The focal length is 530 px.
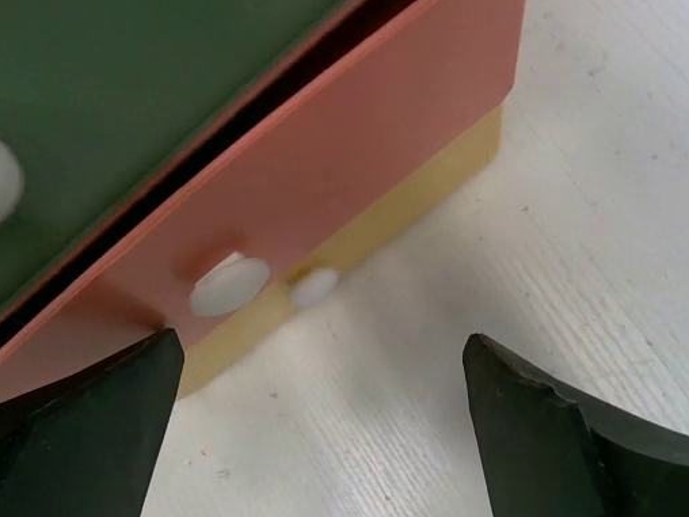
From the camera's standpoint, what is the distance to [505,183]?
227 mm

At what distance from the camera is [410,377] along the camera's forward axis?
22.7 centimetres

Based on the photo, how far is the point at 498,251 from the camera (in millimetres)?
224

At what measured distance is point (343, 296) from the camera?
239 millimetres

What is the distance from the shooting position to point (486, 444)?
0.127 m

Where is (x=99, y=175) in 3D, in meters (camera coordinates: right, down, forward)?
(-0.044, -0.015, 0.095)

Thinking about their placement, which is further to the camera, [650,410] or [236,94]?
[650,410]

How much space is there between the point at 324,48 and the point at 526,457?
0.088m

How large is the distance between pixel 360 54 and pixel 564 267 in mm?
146

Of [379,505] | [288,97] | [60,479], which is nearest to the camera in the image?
[60,479]

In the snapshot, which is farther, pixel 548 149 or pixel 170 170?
pixel 548 149

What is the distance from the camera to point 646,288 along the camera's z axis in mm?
207

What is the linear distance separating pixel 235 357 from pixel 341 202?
11.8 centimetres

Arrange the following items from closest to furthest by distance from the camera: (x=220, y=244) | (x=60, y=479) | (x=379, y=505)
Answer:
(x=60, y=479)
(x=220, y=244)
(x=379, y=505)

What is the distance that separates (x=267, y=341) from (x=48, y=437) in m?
0.164

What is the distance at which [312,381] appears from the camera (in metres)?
0.238

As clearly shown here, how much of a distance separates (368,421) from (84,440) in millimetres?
152

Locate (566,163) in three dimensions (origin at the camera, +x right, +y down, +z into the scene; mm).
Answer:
(92, -39, 221)

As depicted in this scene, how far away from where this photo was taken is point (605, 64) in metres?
0.222

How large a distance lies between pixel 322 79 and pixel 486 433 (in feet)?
0.293

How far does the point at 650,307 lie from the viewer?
0.205 meters

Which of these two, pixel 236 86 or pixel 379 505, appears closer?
pixel 236 86

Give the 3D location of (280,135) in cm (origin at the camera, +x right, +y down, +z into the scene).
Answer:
(-1.3, -2.5, 11.0)
